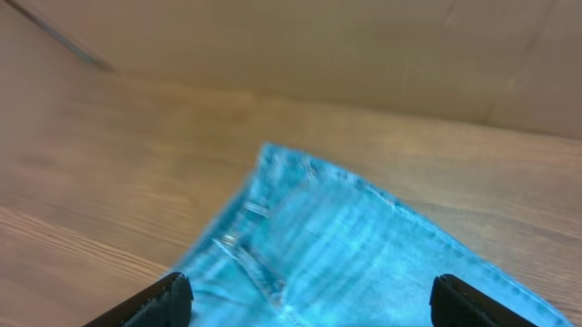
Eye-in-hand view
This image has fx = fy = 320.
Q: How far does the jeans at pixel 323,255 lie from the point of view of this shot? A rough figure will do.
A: Around 17 in.
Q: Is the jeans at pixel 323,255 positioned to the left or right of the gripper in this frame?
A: Right.
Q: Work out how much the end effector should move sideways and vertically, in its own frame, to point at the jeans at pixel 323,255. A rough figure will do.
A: Right: 1 in, down: 8 in.
